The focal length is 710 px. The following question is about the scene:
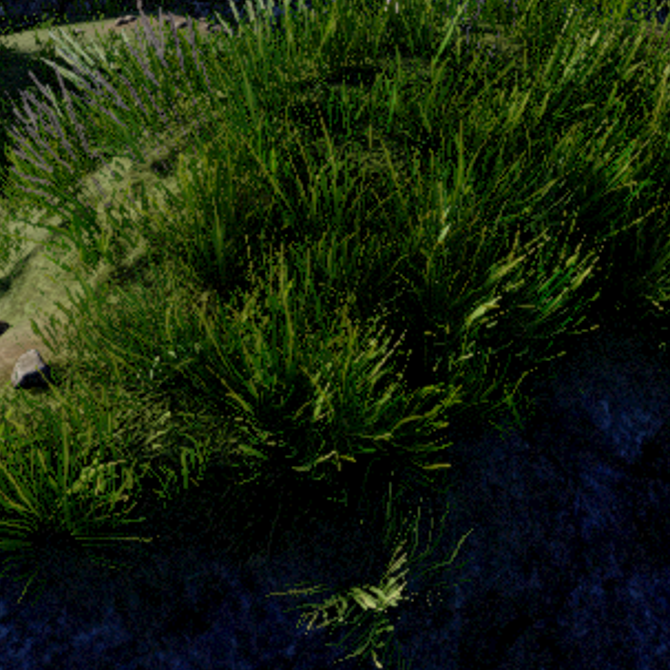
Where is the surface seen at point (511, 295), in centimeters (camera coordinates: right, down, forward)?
(112, -21, 465)

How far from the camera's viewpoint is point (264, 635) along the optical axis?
391 centimetres

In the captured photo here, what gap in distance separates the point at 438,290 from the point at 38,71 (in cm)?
1305

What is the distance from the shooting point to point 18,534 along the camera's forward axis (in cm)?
351

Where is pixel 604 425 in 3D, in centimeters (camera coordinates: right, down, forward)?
(190, 67, 501)

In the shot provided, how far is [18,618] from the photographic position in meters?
3.53

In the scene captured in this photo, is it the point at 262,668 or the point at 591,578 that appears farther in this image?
the point at 591,578

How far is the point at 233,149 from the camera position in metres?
5.24

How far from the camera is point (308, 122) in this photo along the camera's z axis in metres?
5.77

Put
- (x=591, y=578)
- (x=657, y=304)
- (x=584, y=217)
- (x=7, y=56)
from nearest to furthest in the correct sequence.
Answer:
(x=591, y=578)
(x=657, y=304)
(x=584, y=217)
(x=7, y=56)

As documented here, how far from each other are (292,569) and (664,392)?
3.09 m

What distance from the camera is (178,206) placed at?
16.4 feet

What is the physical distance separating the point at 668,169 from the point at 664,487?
245 centimetres

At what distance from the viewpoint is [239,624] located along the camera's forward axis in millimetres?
3881

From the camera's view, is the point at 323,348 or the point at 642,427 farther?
the point at 642,427

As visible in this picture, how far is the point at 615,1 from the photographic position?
26.3 ft

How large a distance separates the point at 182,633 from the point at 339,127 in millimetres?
3870

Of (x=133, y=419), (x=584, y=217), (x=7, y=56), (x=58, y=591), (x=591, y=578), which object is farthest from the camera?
(x=7, y=56)

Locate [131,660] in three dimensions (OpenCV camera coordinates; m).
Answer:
(-1.13, 1.80, 3.65)

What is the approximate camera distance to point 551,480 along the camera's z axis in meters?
4.71

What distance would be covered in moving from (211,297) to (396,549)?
6.97 ft

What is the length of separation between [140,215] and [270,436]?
79.2 inches
